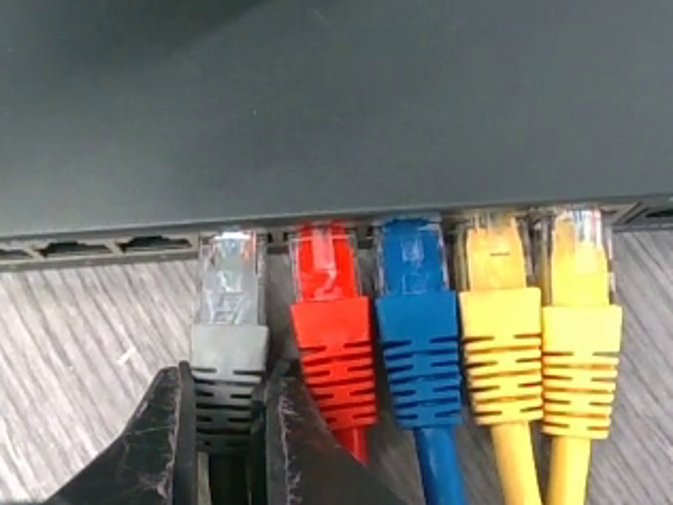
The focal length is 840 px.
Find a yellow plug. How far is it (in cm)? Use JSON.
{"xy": [499, 303], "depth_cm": 13.5}
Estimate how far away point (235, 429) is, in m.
0.14
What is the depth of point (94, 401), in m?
0.16
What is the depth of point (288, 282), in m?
0.15
